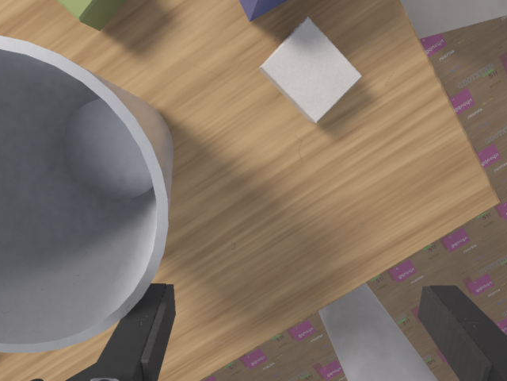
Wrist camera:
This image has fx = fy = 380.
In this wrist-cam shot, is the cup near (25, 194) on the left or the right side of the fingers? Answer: Left.
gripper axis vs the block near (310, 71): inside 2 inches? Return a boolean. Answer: false
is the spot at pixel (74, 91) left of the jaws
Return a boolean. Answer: true
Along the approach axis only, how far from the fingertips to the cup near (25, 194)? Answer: Around 4.7 centimeters to go.
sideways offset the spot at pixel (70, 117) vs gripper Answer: 10.9 centimeters left or so.
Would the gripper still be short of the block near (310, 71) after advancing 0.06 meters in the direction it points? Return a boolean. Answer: true
